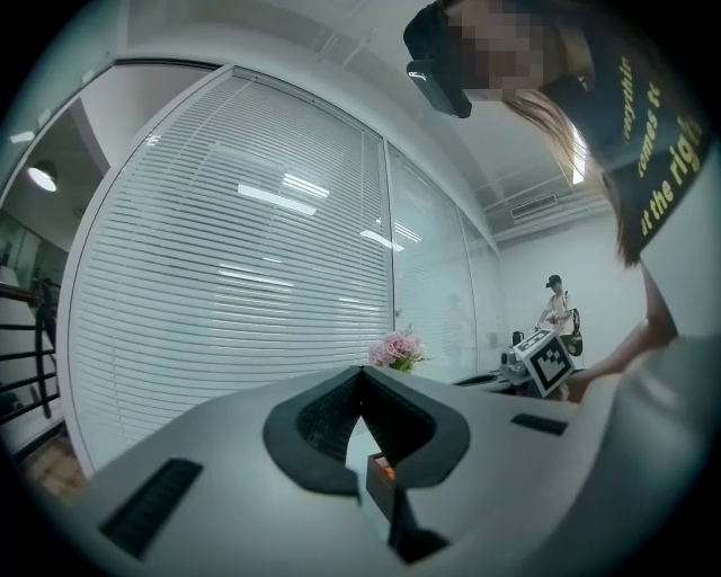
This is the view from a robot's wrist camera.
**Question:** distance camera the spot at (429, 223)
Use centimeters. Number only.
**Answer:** 108.7

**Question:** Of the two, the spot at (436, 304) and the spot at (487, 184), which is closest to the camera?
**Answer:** spot at (436, 304)

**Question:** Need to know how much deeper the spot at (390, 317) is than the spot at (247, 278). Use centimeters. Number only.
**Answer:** 29.7

